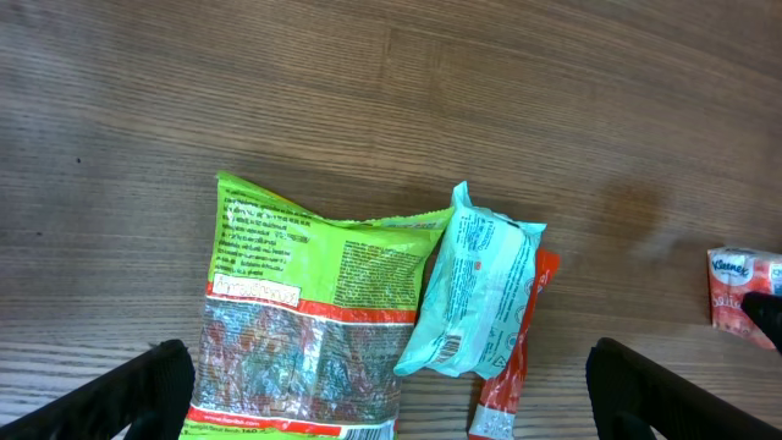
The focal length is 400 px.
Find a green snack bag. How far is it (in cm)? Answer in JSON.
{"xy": [313, 286], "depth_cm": 23.0}
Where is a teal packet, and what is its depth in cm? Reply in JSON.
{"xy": [462, 340], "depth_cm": 24.8}
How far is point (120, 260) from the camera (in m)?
0.228
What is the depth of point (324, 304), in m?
0.231
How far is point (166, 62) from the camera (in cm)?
23.0
